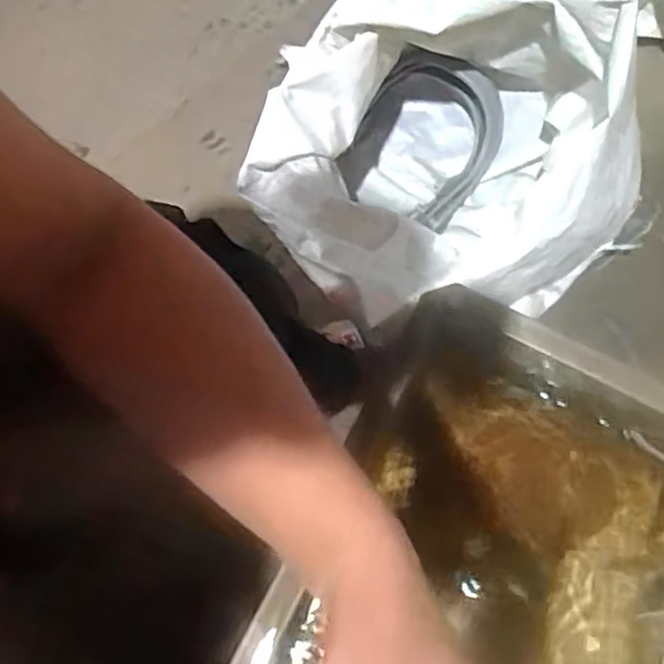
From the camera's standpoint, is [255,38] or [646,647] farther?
[255,38]

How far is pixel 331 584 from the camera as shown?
11.46 inches

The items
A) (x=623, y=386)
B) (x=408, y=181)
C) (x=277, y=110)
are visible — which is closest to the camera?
(x=623, y=386)

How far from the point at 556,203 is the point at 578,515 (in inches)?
12.49

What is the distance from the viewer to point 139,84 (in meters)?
0.915

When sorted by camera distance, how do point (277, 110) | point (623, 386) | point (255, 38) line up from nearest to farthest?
point (623, 386) < point (277, 110) < point (255, 38)

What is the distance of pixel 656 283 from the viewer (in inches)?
32.51

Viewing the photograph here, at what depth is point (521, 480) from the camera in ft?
2.339

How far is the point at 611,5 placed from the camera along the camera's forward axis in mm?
569

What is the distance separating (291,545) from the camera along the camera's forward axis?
0.996ft

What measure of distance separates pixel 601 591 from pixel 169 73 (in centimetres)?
77.1

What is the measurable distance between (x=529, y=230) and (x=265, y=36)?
51.3cm

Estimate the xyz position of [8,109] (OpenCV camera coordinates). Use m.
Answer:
(-0.133, -0.094, 0.306)

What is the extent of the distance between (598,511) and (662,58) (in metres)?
0.567

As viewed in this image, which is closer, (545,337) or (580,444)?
(545,337)

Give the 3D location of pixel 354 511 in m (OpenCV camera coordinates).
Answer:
(0.011, 0.069, 0.293)

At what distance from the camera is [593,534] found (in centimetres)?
69.3

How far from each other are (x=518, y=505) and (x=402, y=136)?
44.1cm

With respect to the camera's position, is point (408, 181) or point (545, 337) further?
point (408, 181)

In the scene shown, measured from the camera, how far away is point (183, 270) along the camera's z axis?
13.40 inches

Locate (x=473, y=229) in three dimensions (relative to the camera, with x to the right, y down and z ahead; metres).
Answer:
(0.158, -0.114, 0.767)

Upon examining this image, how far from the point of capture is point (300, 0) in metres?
0.919

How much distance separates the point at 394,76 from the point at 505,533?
510mm
